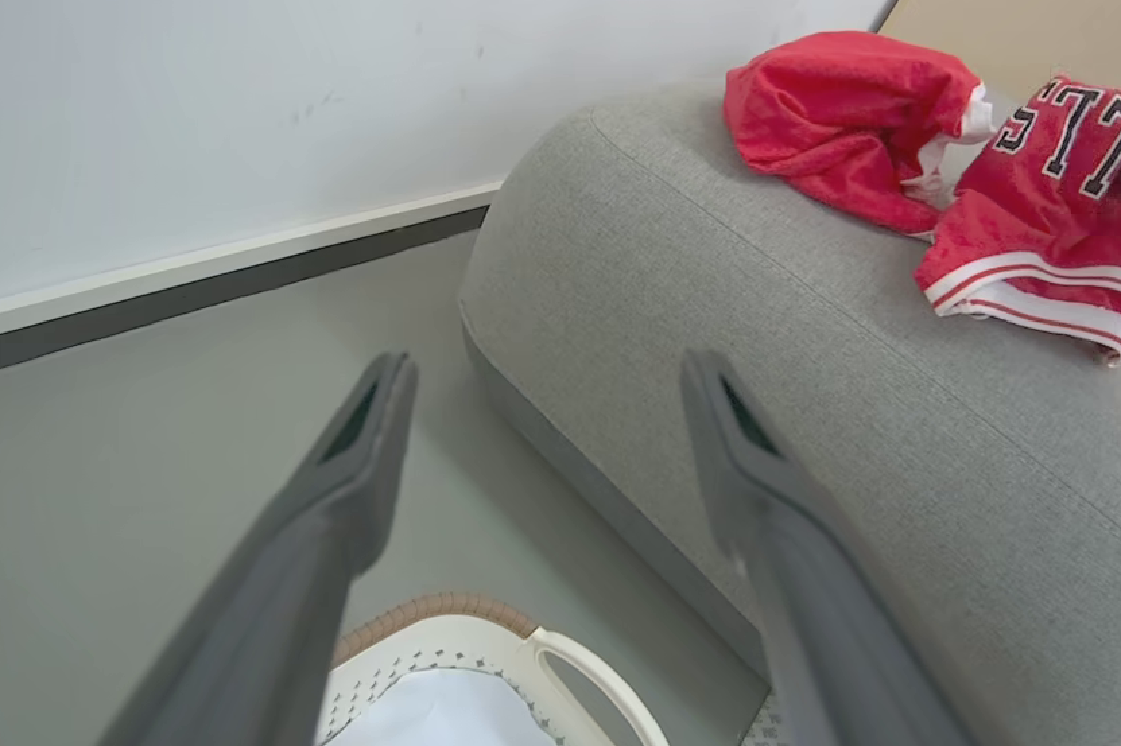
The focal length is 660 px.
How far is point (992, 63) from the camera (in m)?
1.32
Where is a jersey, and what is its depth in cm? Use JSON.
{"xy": [1065, 148], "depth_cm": 38.2}
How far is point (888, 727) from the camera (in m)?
0.06
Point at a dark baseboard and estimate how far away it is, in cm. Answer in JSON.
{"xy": [77, 327], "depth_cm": 56.6}
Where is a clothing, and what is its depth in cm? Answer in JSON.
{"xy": [1032, 249], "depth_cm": 38.8}
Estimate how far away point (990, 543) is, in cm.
36.8
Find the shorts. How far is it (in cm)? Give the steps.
Pixel: (837, 121)
Opposite edges: (739, 67), (942, 152)
Size in the image = √((942 - 739)² + (152 - 67)²) = 220 px
Physical size ≈ 15.4 cm
Depth = focal length · physical size / size in the image = 660 · 15.4 / 220 = 46.2 cm
